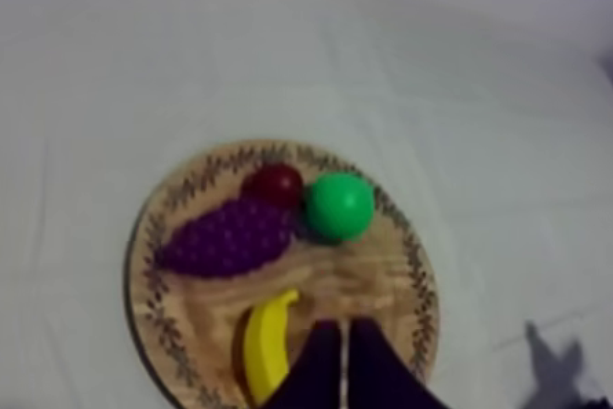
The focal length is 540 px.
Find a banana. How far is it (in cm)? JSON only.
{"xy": [265, 333], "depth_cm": 44.6}
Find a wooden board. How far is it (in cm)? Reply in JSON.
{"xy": [368, 276], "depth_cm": 56.2}
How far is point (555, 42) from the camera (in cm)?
110.9
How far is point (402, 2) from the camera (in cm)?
84.4
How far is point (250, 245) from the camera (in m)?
0.460
